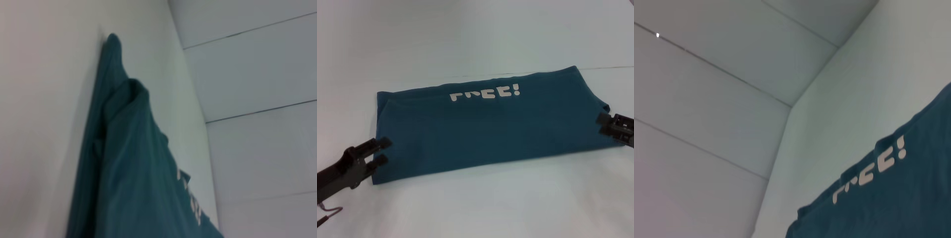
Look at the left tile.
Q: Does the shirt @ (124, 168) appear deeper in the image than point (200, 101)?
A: nope
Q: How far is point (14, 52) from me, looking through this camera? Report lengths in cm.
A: 18.0 centimetres, roughly.
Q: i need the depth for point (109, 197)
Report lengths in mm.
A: The depth is 204 millimetres.
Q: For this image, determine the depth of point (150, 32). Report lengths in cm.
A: Roughly 57.2 centimetres from the viewpoint.
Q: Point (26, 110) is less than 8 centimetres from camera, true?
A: nope
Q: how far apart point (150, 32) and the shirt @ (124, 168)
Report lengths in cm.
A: roughly 39.7 centimetres
